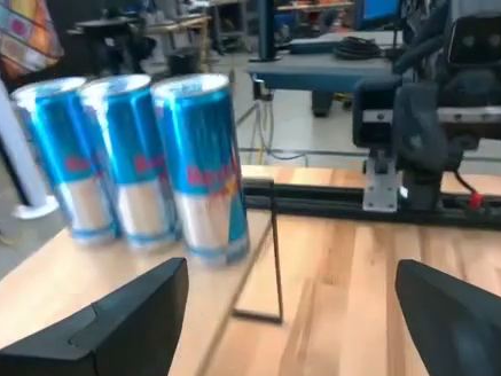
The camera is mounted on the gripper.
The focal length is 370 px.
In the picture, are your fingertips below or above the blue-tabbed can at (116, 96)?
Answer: In the picture, the fingertips are below the blue-tabbed can at (116, 96).
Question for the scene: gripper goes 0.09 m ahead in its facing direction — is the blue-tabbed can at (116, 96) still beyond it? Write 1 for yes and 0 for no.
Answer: 1
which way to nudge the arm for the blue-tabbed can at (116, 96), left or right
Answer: Should be left.
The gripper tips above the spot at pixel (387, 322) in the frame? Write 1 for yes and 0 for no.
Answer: 1.
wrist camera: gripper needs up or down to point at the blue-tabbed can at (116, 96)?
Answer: Move the hand up.
